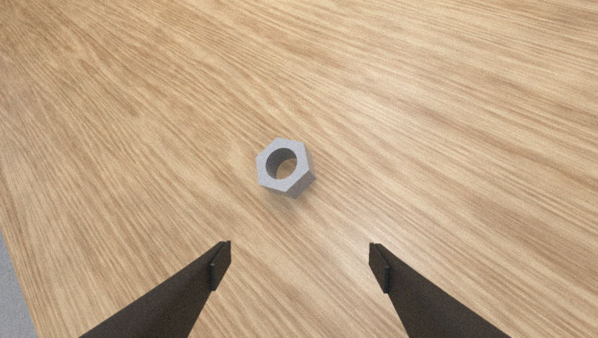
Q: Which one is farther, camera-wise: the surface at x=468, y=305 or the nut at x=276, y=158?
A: I'd go with the nut at x=276, y=158.
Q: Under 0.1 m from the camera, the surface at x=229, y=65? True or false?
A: False.
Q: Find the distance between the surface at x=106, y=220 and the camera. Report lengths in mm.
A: It's about 265 mm away.
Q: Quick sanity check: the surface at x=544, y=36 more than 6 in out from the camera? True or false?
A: True.
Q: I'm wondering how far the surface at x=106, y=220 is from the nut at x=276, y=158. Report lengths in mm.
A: Close to 181 mm.
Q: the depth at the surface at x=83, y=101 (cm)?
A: Estimated at 34.8 cm.
